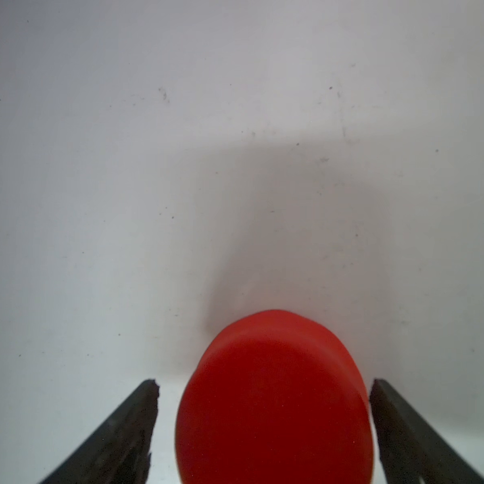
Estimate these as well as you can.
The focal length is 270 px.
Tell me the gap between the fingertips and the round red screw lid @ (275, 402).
9 mm.
